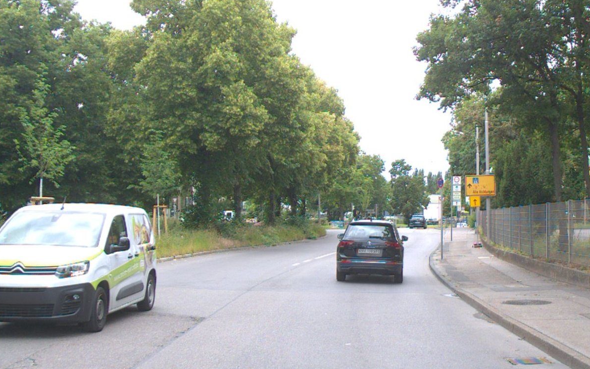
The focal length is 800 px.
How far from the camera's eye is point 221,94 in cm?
4056

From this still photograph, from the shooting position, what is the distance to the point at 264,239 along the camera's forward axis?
48.0 metres

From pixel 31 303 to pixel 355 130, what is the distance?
63.2 m

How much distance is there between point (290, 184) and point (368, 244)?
45.4 metres

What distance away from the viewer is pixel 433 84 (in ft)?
75.3

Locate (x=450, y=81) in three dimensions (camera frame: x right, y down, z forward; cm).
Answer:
(431, -272, 2204)

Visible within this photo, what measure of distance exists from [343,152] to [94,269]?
55029mm

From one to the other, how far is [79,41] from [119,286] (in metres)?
32.5

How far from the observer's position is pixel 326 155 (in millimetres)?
63668

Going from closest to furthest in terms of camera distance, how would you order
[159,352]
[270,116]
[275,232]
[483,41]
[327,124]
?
1. [159,352]
2. [483,41]
3. [270,116]
4. [275,232]
5. [327,124]

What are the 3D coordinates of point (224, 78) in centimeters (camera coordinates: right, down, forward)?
(-385, -557, 4496)

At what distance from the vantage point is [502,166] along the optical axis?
35.3 meters

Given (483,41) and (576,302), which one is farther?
(483,41)

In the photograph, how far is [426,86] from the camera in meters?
24.5

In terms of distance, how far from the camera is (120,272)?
1217 cm

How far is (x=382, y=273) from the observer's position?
67.3ft

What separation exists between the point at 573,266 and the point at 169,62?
83.8ft

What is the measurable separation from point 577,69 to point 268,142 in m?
24.2

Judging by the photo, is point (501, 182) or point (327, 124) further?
point (327, 124)

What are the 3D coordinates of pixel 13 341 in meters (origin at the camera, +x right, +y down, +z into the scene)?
(-3.59, 1.91, 10.45)

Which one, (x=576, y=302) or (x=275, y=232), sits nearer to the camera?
(x=576, y=302)

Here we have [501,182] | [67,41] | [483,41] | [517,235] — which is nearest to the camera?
[483,41]

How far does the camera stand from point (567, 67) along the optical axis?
23.1 m
